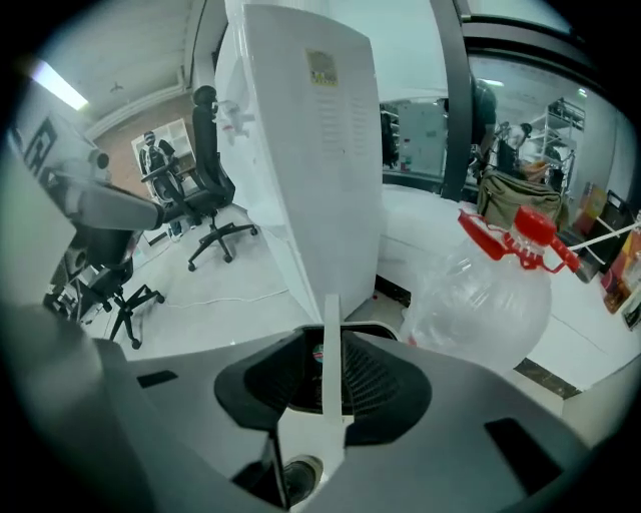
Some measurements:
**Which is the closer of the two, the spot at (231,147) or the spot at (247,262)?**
The spot at (231,147).

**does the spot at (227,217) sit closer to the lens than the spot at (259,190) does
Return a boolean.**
False

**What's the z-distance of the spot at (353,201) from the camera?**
About 32.8 cm.

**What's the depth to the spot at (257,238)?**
About 125.2 cm.

